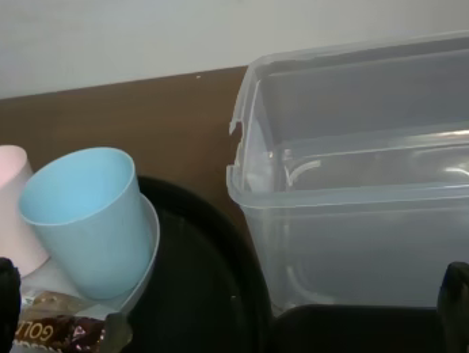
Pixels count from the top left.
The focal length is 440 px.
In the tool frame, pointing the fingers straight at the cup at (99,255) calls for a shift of 80 mm left and 118 mm down.
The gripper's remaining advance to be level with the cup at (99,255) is 140 mm.
